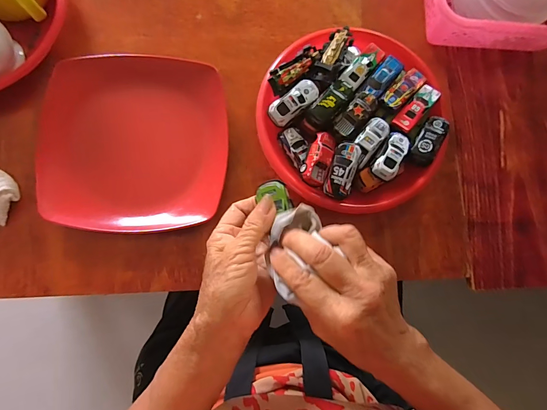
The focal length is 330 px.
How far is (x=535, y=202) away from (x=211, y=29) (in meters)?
0.47

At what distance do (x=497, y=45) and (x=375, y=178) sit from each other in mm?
252

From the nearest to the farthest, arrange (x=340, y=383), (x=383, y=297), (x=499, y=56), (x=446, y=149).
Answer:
1. (x=383, y=297)
2. (x=340, y=383)
3. (x=446, y=149)
4. (x=499, y=56)

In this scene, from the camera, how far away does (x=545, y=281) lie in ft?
1.33

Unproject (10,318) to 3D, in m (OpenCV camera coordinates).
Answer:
(-0.644, 0.277, 0.800)

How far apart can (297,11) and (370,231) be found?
30.6 centimetres

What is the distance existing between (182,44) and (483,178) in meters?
0.42

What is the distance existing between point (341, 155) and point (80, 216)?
295 mm

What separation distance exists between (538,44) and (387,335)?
43.0 cm

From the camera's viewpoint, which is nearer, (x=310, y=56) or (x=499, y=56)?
(x=310, y=56)

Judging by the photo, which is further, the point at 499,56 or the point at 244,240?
the point at 499,56

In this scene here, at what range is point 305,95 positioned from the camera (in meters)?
0.38

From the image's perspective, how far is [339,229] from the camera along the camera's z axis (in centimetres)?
25.9

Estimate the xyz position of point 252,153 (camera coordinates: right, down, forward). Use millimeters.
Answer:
(-26, -63, 406)

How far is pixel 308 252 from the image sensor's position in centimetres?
24.1

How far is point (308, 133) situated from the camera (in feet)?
1.29

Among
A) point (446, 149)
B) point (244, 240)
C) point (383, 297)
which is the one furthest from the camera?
point (446, 149)

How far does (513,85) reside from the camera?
441mm

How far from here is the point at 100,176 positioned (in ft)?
1.22

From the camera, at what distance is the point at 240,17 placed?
0.43 meters

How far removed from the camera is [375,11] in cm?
44.9

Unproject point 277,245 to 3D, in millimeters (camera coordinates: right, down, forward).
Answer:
(3, 34, 275)

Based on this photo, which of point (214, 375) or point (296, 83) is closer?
point (214, 375)
